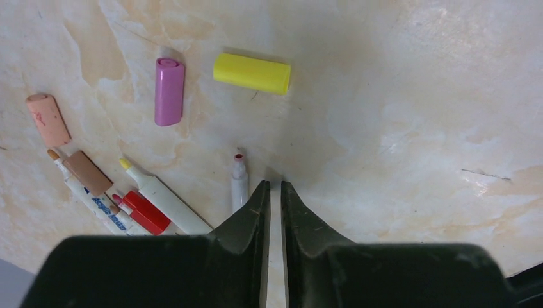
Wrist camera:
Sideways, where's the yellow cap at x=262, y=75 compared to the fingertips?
About 5 mm to the left, I think.

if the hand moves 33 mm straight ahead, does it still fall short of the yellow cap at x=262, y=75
no

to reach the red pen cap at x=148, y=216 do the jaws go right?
no

